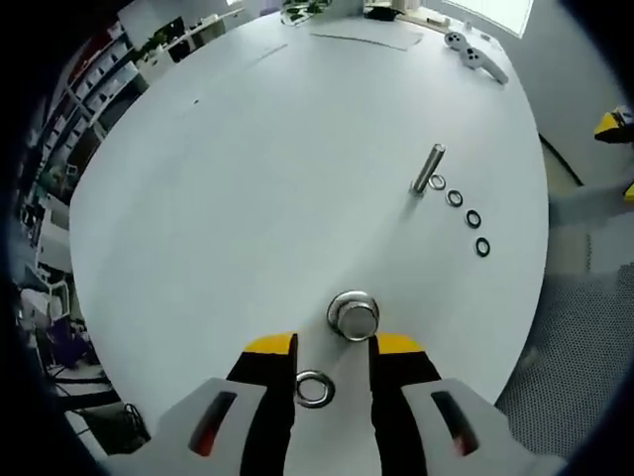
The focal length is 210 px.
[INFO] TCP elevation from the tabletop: 3.3 cm
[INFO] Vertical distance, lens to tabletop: 16.6 cm
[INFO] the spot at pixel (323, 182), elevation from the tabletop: 0.0 cm
